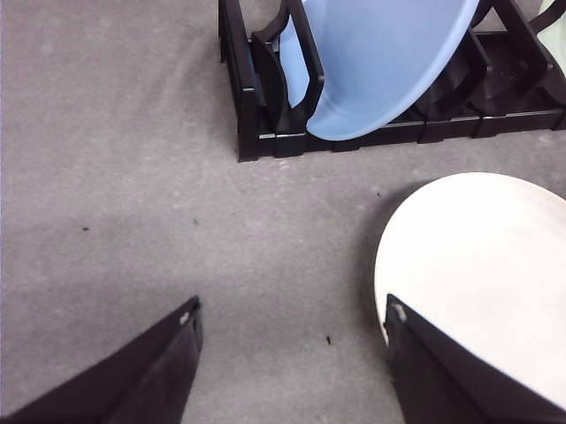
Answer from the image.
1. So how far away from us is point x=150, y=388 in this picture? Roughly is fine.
8 centimetres
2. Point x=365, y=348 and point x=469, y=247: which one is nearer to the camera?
point x=365, y=348
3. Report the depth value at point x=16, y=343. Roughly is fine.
24 centimetres
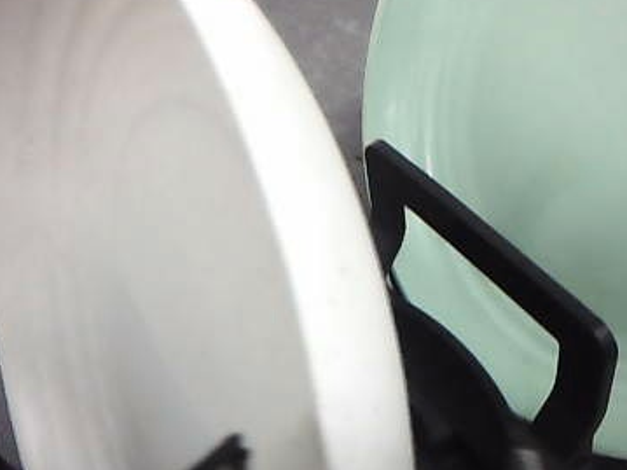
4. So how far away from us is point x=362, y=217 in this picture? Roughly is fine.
11 centimetres
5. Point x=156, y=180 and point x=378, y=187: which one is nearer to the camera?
point x=156, y=180
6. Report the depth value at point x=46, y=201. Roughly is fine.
25 centimetres
